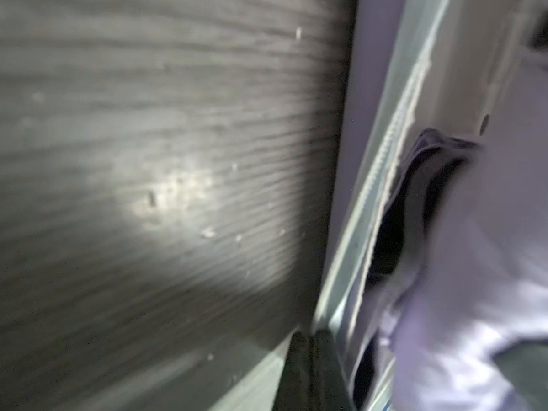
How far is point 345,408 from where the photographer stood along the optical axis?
6.5 centimetres

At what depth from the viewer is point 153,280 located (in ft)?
0.180

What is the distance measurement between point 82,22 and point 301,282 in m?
0.078

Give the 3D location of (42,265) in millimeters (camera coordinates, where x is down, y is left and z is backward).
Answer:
(7, 29, -43)

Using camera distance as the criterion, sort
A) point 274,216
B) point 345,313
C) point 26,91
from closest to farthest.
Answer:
point 26,91 < point 274,216 < point 345,313

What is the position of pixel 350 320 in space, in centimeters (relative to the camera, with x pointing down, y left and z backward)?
(3.1, -2.3, -9.1)

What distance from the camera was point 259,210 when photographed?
0.214 ft

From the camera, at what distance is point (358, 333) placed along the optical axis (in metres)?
0.101

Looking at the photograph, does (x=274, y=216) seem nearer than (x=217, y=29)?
No

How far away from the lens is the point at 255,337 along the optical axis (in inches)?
3.48

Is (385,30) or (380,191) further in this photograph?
(380,191)

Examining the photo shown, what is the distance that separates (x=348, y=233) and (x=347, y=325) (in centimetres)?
2.9

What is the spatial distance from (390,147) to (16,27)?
6.0 centimetres

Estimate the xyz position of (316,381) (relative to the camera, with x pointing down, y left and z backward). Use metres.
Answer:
(0.037, -0.010, -0.072)

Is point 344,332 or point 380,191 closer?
point 380,191

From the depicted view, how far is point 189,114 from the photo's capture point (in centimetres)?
4.5

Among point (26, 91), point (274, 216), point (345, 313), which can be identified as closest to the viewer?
point (26, 91)

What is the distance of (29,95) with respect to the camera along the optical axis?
0.036 m

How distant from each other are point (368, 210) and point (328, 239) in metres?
0.019

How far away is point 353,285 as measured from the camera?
8.7 cm

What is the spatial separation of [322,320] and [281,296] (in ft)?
0.043

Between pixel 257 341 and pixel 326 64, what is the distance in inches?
2.76

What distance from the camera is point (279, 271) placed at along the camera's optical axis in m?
0.083
